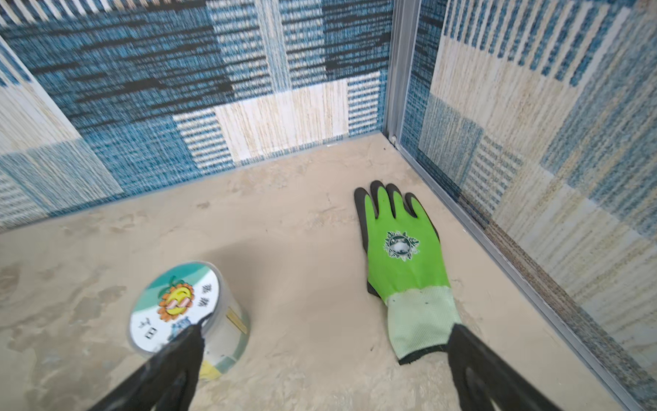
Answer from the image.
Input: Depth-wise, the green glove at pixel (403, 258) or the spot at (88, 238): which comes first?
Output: the green glove at pixel (403, 258)
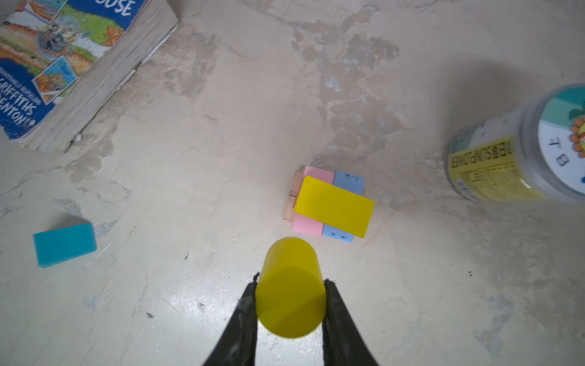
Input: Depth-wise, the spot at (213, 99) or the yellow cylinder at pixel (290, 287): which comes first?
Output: the yellow cylinder at pixel (290, 287)
